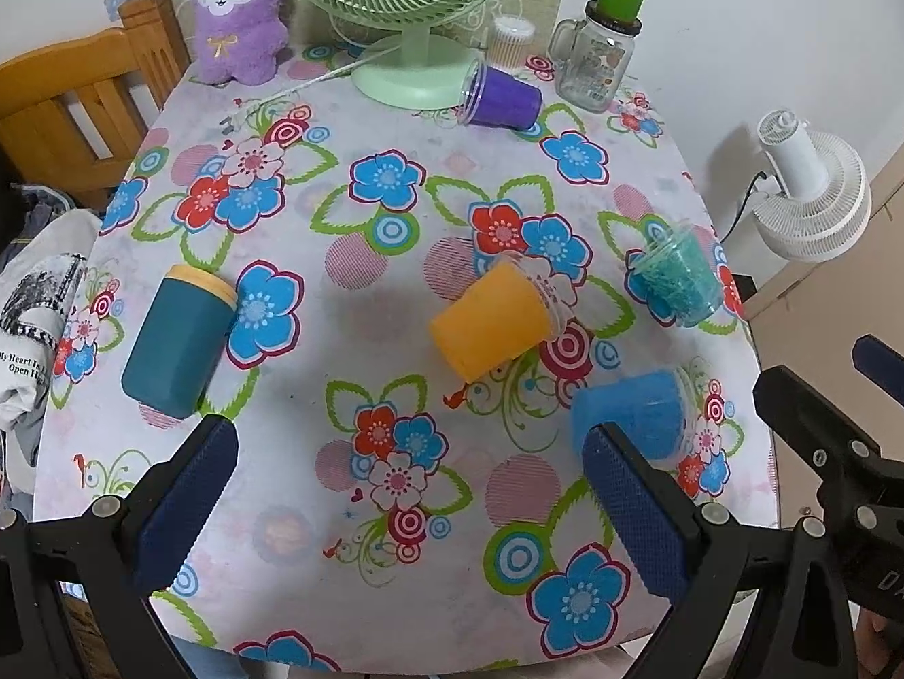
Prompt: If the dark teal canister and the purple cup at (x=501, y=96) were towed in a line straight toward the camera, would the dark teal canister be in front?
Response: yes

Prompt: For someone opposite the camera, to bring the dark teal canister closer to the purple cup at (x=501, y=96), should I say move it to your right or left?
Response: left

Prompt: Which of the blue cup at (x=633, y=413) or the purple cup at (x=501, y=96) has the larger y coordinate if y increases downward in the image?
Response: the blue cup

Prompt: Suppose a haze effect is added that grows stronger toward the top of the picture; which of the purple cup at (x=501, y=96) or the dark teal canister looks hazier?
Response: the purple cup

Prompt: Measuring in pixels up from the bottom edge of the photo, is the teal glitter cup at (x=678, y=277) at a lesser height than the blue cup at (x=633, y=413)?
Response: no

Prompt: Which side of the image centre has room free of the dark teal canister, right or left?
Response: right

